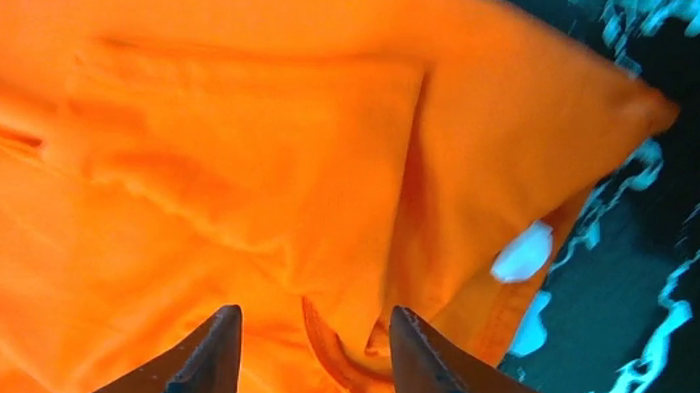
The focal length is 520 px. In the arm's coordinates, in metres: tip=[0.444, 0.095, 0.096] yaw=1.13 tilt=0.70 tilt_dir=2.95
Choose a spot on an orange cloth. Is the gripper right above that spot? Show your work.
Orange cloth: at (158, 125)
Where the gripper would land: (341, 276)
Gap right in the image ≈ -0.086 m
Gap up in the image ≈ 0.058 m
Image right, in the arm's axes = (cos(yaw), sin(yaw)) = (cos(1.13), sin(1.13)) = (0.427, 0.904)
Image up, in the arm's axes = (-sin(yaw), cos(yaw)) = (-0.904, 0.427)
Move = gap right × image right + gap up × image up = -0.086 × (0.427, 0.904) + 0.058 × (-0.904, 0.427) = (-0.089, -0.053) m
Target = tip + move = (0.444, 0.095) + (-0.089, -0.053) = (0.355, 0.042) m
Length of the move = √((-0.089)² + (-0.053)²) = 0.104 m
Lined up (within 0.02 m)? 0.104 ≥ 0.02, so no
